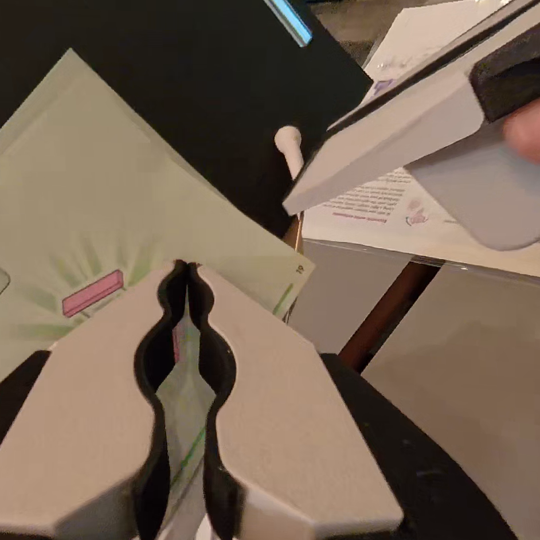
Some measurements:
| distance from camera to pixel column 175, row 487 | 14 cm |
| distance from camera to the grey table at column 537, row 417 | 25 cm |
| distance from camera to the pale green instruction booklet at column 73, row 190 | 14 cm |
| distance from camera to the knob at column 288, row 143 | 18 cm |
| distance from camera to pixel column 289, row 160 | 18 cm |
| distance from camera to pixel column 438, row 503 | 7 cm |
